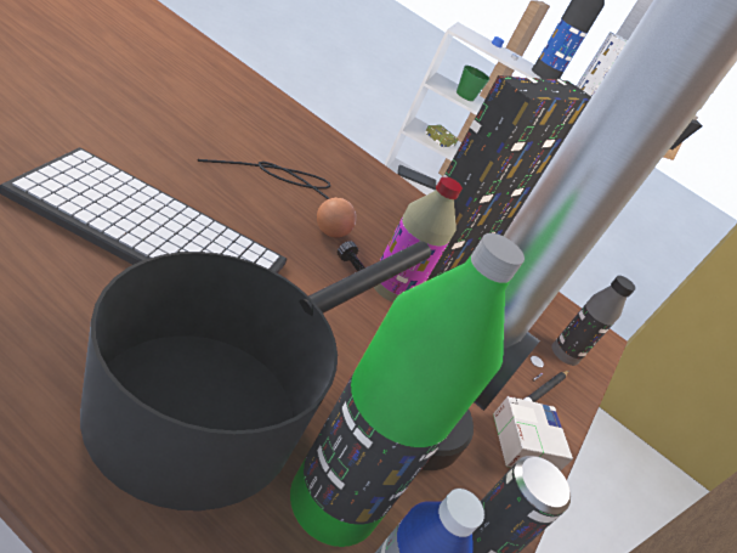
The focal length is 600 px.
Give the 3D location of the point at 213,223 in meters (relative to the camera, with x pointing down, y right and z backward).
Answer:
(-0.067, -0.196, -0.766)

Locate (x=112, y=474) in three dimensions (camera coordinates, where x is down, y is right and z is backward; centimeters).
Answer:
(15.9, -20.5, -48.8)

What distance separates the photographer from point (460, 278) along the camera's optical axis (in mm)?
386

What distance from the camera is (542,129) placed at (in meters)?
0.784

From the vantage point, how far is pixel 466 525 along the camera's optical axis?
16.42 inches

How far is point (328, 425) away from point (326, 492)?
2.20 inches

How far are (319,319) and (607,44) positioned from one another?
4.755 ft

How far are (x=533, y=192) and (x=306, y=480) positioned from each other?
0.999 feet

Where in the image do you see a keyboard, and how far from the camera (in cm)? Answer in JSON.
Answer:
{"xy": [125, 212], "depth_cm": 71.8}

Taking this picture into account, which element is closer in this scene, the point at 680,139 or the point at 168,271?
the point at 168,271

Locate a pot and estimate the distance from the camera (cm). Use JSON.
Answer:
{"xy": [209, 373], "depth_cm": 60.6}

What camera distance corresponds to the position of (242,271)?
587 mm

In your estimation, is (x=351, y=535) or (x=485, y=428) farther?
(x=485, y=428)

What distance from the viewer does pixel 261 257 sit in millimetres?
757

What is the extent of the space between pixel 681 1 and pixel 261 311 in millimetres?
440

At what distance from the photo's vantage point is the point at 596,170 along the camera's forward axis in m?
0.416

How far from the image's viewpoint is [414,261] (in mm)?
659

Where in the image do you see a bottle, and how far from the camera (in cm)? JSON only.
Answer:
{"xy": [425, 226], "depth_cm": 74.2}

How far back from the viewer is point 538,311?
511 millimetres
